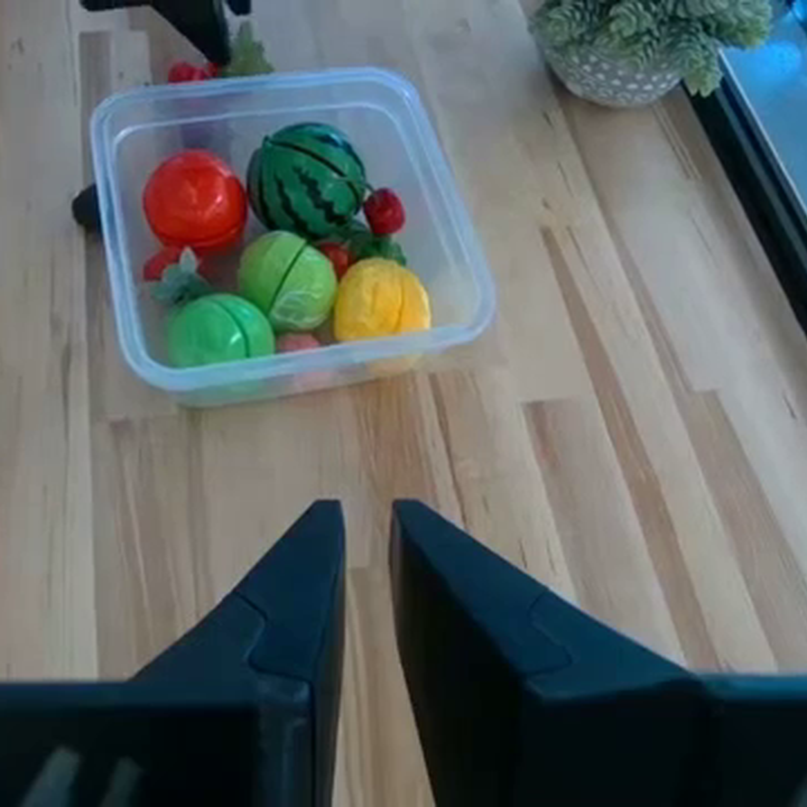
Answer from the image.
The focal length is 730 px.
### Would the striped watermelon near (305, 182) go between two walls 5 in apart? Reply YES or NO.
YES

